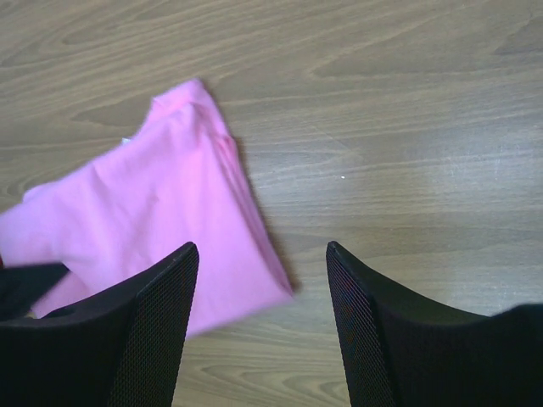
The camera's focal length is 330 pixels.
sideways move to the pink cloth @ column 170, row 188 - 3.7 in left
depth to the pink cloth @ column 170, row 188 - 12.9 in
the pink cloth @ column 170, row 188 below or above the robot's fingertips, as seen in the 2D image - above
